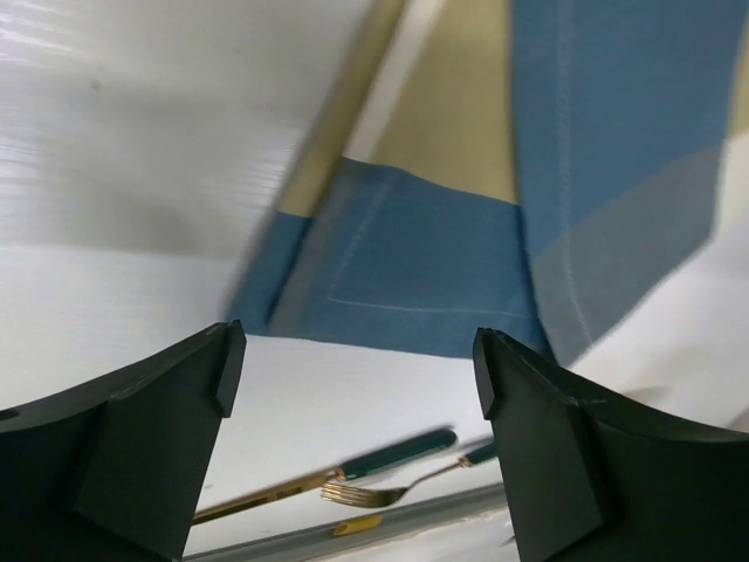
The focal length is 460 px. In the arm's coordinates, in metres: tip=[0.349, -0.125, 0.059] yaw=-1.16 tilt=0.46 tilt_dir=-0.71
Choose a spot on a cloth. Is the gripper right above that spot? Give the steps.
Cloth: at (508, 169)
Where the gripper would land: (316, 265)
Offset right in the picture ≈ 0.081 m
Offset up in the picture ≈ 0.028 m
Picture right, in the arm's axes = (cos(yaw), sin(yaw)) = (cos(-1.16), sin(-1.16)) = (0.399, -0.917)
Picture up, in the arm's axes = (-sin(yaw), cos(yaw)) = (0.917, 0.399)
Move = offset right · picture right + offset up · picture up = 0.081 · (0.399, -0.917) + 0.028 · (0.917, 0.399) = (0.058, -0.063) m
Goal = tip + move = (0.349, -0.125) + (0.058, -0.063) = (0.407, -0.188) m
Distance to move = √(0.058² + (-0.063)²) = 0.086 m
Lined up (within 0.02 m)? 0.086 ≥ 0.02, so no
